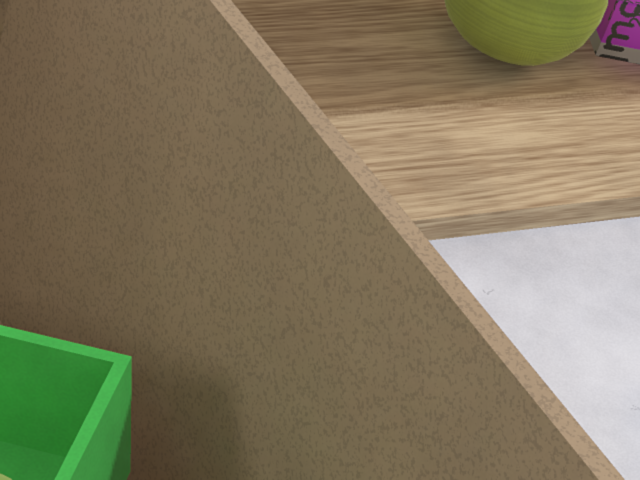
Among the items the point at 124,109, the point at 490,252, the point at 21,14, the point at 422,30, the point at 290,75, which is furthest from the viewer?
the point at 422,30

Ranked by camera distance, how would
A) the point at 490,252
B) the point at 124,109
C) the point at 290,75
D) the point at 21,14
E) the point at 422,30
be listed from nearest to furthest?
the point at 290,75 → the point at 124,109 → the point at 21,14 → the point at 490,252 → the point at 422,30

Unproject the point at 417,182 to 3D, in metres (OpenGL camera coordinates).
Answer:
(0.038, 0.022, -0.792)

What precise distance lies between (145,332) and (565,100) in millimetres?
339

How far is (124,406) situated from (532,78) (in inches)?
16.43

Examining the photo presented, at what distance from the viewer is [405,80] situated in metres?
0.851

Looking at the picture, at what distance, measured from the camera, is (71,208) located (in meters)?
0.617

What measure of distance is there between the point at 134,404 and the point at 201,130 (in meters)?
0.095

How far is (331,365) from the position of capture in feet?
1.657

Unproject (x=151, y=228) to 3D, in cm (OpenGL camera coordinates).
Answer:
(-4.7, 0.3, -57.6)

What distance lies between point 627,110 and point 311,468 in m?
0.405

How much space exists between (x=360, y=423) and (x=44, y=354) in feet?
0.261

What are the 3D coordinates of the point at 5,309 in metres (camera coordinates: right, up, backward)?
(-0.102, -0.023, -0.665)

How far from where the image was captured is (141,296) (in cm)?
58.5

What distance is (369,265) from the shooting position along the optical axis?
486 mm

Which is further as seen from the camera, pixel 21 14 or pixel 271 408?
pixel 21 14

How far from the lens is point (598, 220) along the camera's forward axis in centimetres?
82.7

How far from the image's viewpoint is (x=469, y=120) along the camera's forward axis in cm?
84.0

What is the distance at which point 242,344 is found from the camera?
540 mm

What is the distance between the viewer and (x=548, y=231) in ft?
2.661

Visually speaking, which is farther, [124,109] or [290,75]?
[124,109]

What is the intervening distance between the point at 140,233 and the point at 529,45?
31.7 cm

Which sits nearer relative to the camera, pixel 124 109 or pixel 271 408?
pixel 271 408
